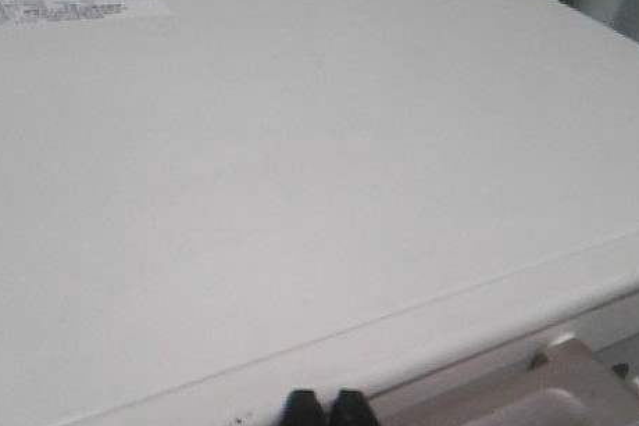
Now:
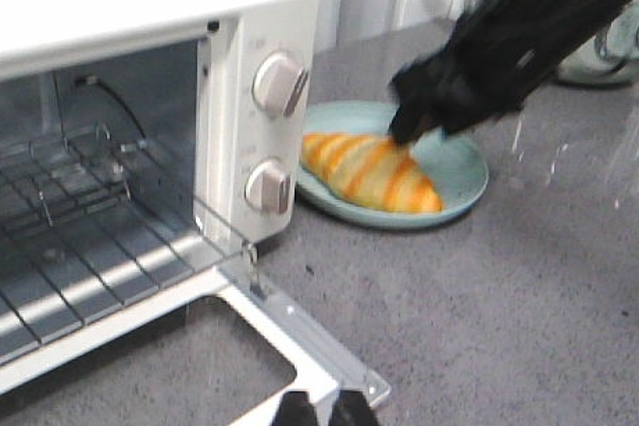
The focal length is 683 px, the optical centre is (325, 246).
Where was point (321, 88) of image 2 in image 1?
hidden
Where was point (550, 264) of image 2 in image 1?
out of view
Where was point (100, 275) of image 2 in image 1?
out of view
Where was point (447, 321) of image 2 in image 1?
out of view
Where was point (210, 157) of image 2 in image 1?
hidden
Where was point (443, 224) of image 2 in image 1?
out of view
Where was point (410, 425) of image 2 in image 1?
out of view
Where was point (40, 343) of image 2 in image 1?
out of view
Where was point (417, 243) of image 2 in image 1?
out of view
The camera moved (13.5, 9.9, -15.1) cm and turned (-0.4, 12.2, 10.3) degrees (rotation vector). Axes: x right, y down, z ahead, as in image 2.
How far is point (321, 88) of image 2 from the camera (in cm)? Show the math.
In image 1: hidden, so can't triangulate
Estimated depth ≈ 78.1 cm
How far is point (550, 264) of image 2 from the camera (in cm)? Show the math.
In image 1: out of view, so can't triangulate
Estimated depth ≈ 57.2 cm
